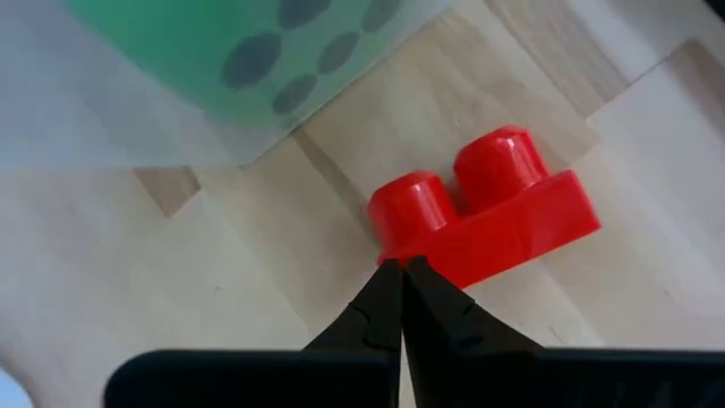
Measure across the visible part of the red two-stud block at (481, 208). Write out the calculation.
Real size: about 6.3 cm
Endpoints: (383, 253), (569, 170)
Size in the image = sqrt((569 - 383)^2 + (253 - 170)^2) = 204 px
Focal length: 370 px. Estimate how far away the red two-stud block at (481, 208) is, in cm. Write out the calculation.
Depth = focal length * real size / size in the image = 370 * 6.3 / 204 = 11.4 cm
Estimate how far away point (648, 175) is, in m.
0.128
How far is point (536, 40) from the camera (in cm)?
13.3
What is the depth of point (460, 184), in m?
0.126
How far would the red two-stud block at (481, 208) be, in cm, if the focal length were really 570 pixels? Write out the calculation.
Depth = focal length * real size / size in the image = 570 * 6.3 / 204 = 17.6 cm
